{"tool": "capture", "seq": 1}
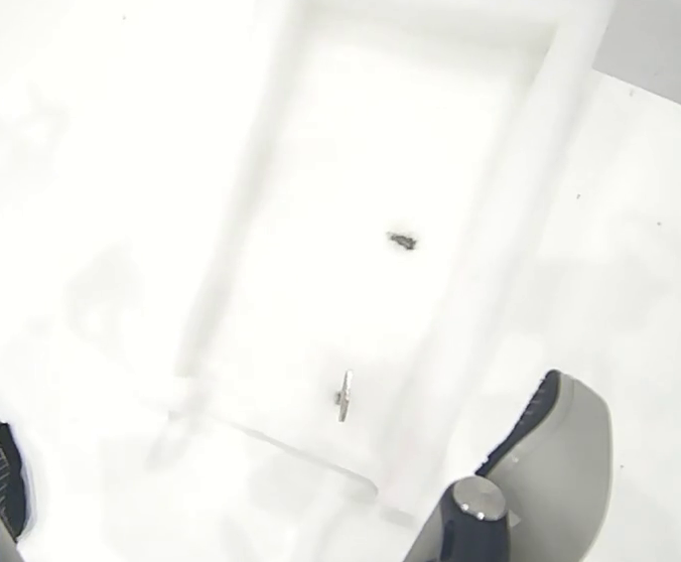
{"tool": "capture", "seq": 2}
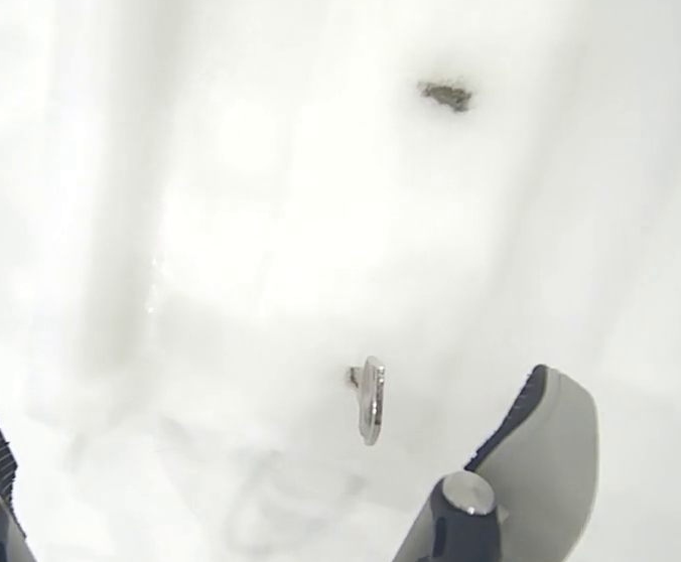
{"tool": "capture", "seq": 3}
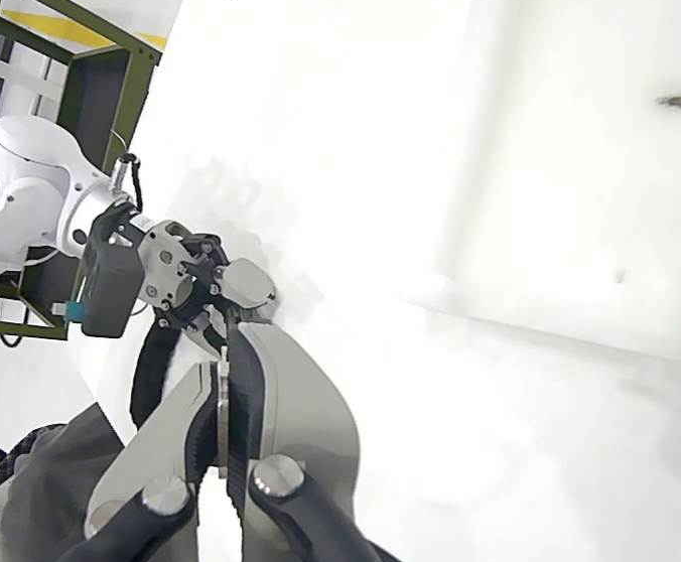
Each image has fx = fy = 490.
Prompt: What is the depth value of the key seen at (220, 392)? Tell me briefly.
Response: In camera coordinates, the key seen at (220, 392) has a depth of 0.110m.

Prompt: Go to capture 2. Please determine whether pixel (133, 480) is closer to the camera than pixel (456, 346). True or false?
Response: false

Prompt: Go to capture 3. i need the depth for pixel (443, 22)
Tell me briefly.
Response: Pixel (443, 22) has a depth from the camera of 0.393m.

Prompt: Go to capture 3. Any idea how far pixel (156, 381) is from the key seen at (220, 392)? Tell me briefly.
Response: The actual distance between pixel (156, 381) and the key seen at (220, 392) is close to 0.435m.

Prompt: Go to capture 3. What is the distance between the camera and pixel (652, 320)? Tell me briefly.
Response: Relative to the camera, pixel (652, 320) sits at a depth of 0.266m.

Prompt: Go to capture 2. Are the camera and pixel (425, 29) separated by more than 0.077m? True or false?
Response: true

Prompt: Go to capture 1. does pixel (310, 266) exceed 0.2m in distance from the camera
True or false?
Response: true

